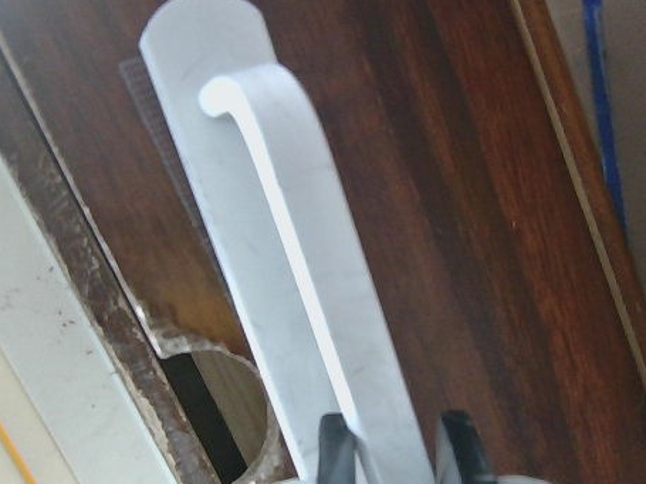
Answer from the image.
Work out which of the spot at (57, 154) and the spot at (531, 280) is closer to the camera. The spot at (57, 154) and the spot at (531, 280) differ in depth, and the closer of them is the spot at (57, 154).
Figure out the depth difference between the spot at (39, 205) and the closer spot at (327, 454)
[centimetres] From the viewpoint, the spot at (39, 205) is farther than the spot at (327, 454) by approximately 7.8 centimetres.
Estimate how far the spot at (57, 154) lies from the spot at (553, 354) in the physical scene. [centimetres] The direct distance between the spot at (553, 354) and the spot at (57, 154) works out to 19.9 centimetres.
I'd like the distance from the camera to the spot at (135, 83). [centimetres] In this image, the depth of the spot at (135, 83) is roughly 21.5 centimetres.
From this vantage point, how far off is the spot at (553, 354), in centimetres? The z-distance from the camera to the spot at (553, 354) is 26.8 centimetres.
depth from camera for the spot at (551, 449)
[centimetres] The spot at (551, 449) sits 26.9 centimetres from the camera.
distance from the spot at (39, 205) to the spot at (327, 454), in centimetres? Between the spot at (39, 205) and the spot at (327, 454), the distance is 12.8 centimetres.
